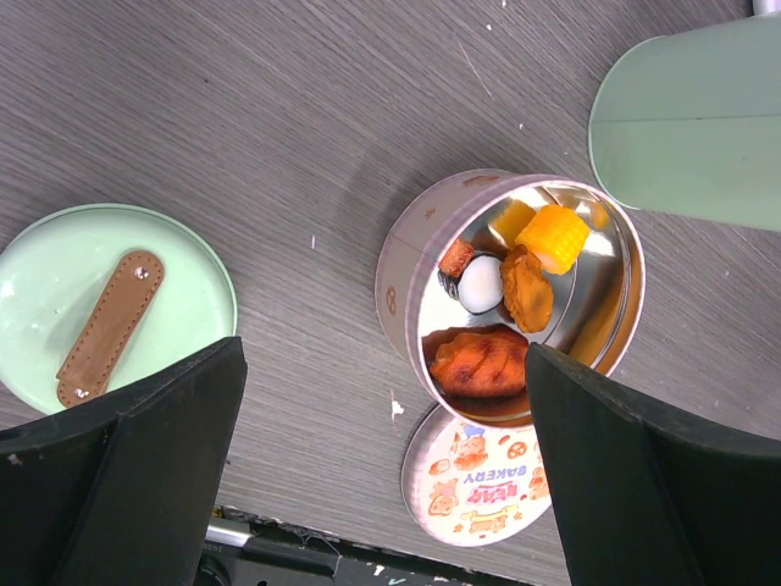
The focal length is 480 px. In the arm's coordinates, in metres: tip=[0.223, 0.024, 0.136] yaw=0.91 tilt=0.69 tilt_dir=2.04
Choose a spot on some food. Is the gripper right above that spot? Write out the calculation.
Food: pixel (481, 365)
Where the gripper would land: (311, 270)
Gap right in the picture ≈ 0.091 m
Gap up in the picture ≈ -0.055 m
Picture right, in the arm's axes = (cos(yaw), sin(yaw)) = (cos(0.91), sin(0.91)) = (0.614, 0.790)
Picture up, in the arm's axes = (-sin(yaw), cos(yaw)) = (-0.790, 0.614)
Move = gap right * picture right + gap up * picture up = 0.091 * (0.614, 0.790) + (-0.055) * (-0.790, 0.614) = (0.099, 0.038) m
Goal = tip + move = (0.223, 0.024) + (0.099, 0.038) = (0.322, 0.062) m
Distance to move = sqrt(0.099^2 + 0.038^2) = 0.106 m
Lined up (within 0.02 m)? 0.106 >= 0.02, so no
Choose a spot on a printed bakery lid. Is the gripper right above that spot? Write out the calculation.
Printed bakery lid: pixel (472, 481)
Where the gripper would land: (311, 270)
Gap right in the picture ≈ 0.105 m
Gap up in the picture ≈ -0.153 m
Picture right, in the arm's axes = (cos(yaw), sin(yaw)) = (cos(0.91), sin(0.91)) = (0.614, 0.790)
Picture up, in the arm's axes = (-sin(yaw), cos(yaw)) = (-0.790, 0.614)
Move = gap right * picture right + gap up * picture up = 0.105 * (0.614, 0.790) + (-0.153) * (-0.790, 0.614) = (0.185, -0.011) m
Goal = tip + move = (0.223, 0.024) + (0.185, -0.011) = (0.408, 0.013) m
Distance to move = sqrt(0.185^2 + (-0.011)^2) = 0.185 m
Lined up (within 0.02 m)? 0.185 >= 0.02, so no
